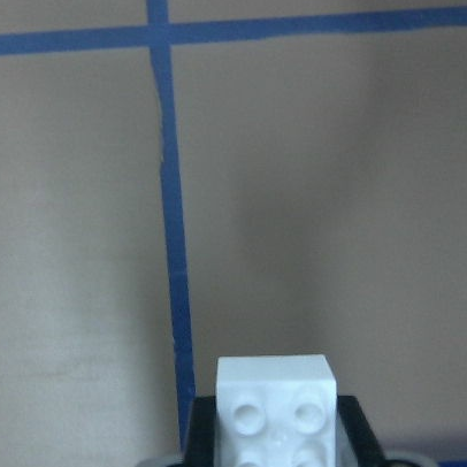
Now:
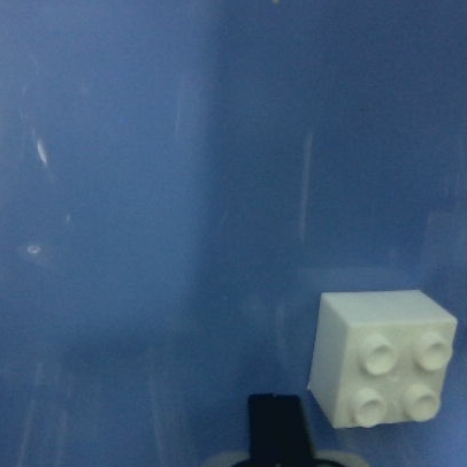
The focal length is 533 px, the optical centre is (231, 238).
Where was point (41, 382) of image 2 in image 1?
out of view
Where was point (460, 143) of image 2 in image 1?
out of view
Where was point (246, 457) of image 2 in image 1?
on the gripper
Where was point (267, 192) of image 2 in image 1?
out of view
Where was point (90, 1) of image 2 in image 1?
out of view
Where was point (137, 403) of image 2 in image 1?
out of view
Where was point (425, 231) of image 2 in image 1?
out of view
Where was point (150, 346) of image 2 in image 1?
out of view
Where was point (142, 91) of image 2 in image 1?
out of view
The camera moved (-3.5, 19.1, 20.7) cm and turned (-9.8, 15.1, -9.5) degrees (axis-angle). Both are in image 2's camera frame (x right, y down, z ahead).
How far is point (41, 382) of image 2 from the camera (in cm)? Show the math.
In image 1: out of view, so can't triangulate
Estimated depth: about 14.1 cm
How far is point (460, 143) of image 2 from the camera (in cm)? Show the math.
In image 1: out of view, so can't triangulate
Estimated depth: about 14.8 cm
